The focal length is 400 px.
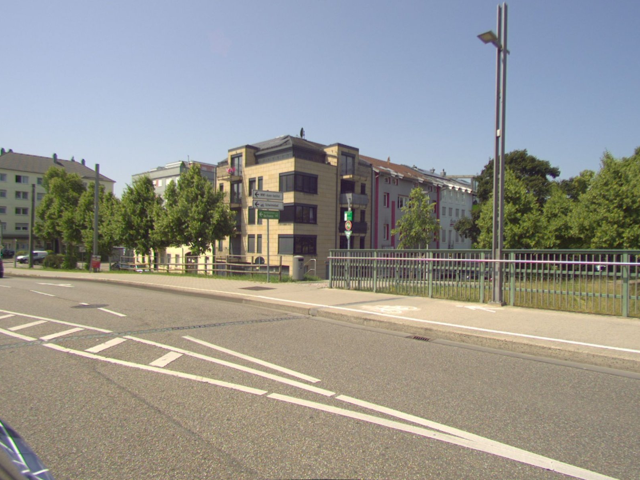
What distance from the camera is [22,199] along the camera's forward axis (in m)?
74.3

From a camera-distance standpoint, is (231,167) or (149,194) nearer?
(149,194)

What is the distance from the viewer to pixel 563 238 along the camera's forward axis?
3346 centimetres

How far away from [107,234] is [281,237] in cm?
1378

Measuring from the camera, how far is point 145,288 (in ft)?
53.6

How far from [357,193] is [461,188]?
72.6 feet

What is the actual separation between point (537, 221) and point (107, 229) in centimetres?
3213

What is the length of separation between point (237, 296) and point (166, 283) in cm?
735

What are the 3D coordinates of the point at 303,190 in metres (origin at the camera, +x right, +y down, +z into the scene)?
(-1.52, -4.29, 35.21)

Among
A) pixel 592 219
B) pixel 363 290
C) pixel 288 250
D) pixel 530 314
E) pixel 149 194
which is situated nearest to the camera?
pixel 530 314

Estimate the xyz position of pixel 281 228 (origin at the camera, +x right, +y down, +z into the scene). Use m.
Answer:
(-3.42, -1.03, 35.35)

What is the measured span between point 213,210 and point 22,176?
227 feet

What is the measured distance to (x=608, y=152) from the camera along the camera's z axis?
25536mm

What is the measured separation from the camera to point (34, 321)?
27.0 ft

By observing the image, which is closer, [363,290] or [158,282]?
[363,290]

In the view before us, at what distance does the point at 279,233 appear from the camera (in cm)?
3557

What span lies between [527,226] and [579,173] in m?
16.2

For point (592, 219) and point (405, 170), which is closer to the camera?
point (592, 219)

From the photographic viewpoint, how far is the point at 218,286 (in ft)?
51.5

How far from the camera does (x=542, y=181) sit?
38840 millimetres

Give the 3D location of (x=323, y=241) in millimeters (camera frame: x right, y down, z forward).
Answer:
(292, 138, 36765)

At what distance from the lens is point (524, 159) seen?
4115 centimetres

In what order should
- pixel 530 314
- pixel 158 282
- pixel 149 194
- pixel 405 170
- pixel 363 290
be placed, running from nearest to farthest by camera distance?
1. pixel 530 314
2. pixel 363 290
3. pixel 158 282
4. pixel 149 194
5. pixel 405 170
